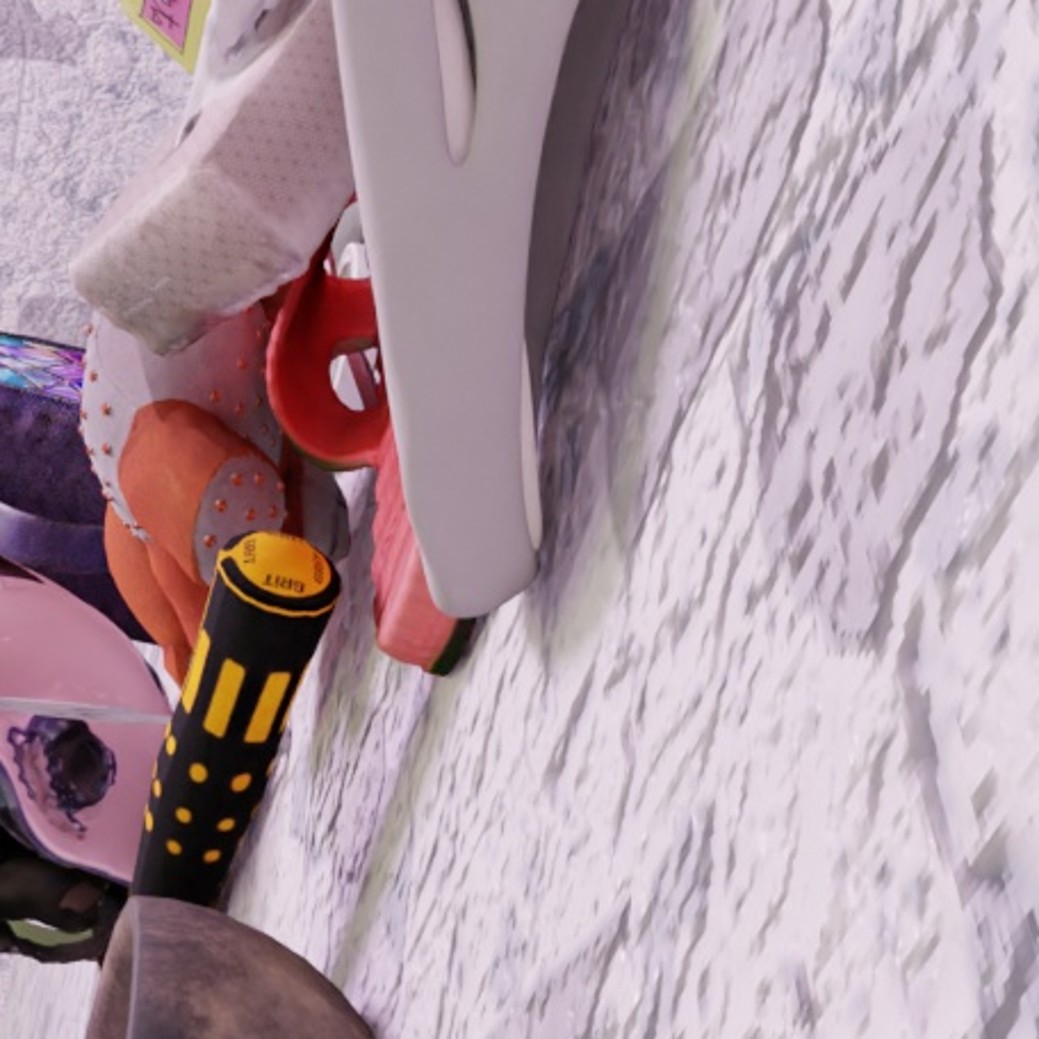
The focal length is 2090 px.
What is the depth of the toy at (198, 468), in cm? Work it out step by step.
Opposite edges: (90, 323), (199, 625)
Actual size ≈ 11.3 cm
Size in pixels = √((199 − 90)² + (625 − 323)²) = 321 px
Depth = focal length × actual size / size in pixels = 2090 × 11.3 / 321 = 73.6 cm
